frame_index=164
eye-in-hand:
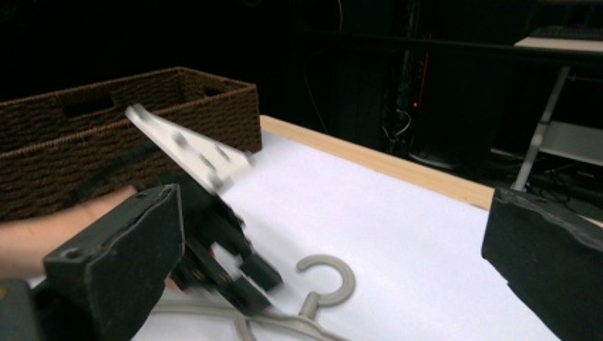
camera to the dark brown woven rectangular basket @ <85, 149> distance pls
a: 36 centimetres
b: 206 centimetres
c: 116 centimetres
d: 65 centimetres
a

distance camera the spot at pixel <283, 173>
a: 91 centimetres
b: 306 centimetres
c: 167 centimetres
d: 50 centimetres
d

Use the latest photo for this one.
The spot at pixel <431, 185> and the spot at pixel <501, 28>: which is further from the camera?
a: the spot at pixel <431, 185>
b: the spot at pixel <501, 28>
b

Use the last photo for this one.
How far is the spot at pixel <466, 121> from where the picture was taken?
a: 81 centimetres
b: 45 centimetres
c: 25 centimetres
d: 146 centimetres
d

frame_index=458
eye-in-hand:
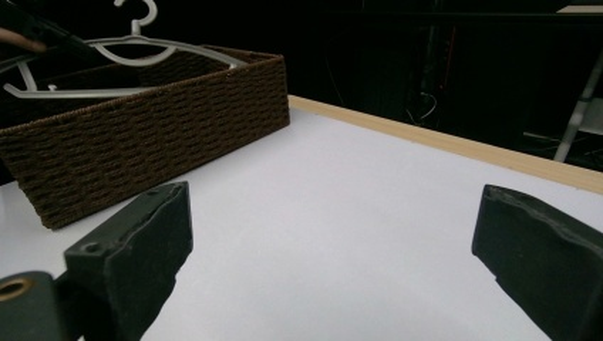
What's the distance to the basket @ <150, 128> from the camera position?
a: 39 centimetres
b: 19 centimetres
a

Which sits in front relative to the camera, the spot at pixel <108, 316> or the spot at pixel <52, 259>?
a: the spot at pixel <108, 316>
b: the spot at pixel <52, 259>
a

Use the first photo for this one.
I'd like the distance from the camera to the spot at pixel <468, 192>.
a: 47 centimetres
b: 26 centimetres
a

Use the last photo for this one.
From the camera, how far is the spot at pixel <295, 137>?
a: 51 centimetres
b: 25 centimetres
a

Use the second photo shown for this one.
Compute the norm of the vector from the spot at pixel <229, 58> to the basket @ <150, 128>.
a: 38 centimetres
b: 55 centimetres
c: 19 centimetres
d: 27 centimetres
d

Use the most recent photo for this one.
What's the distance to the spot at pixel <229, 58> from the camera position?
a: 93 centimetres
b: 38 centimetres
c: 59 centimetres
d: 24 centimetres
c

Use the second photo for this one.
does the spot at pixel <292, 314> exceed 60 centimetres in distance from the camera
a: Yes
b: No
b

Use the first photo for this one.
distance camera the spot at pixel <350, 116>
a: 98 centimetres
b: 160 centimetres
b

